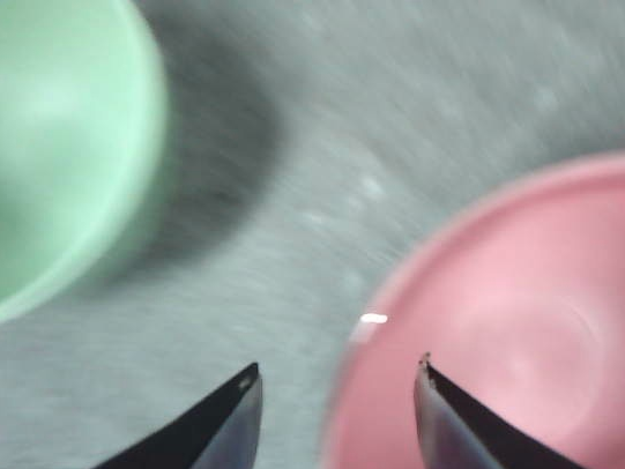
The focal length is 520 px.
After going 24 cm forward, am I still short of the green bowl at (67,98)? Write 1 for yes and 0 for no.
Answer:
0
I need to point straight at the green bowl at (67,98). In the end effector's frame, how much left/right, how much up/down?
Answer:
left: 12.9 cm; up: 6.1 cm
